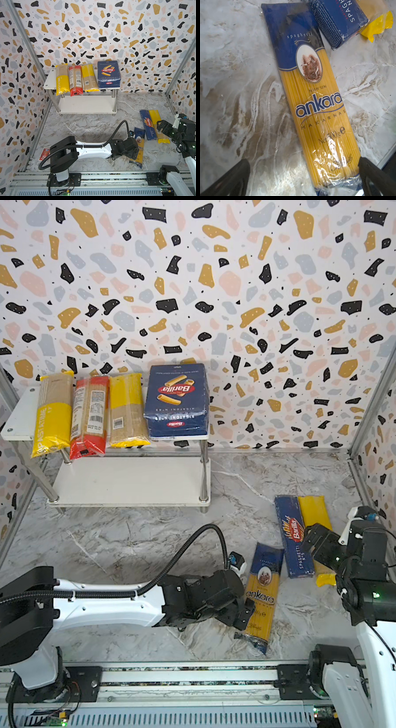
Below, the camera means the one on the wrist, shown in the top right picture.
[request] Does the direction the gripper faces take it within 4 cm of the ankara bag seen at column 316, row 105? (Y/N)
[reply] Y
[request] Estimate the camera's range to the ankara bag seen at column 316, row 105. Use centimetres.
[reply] about 15.4 cm
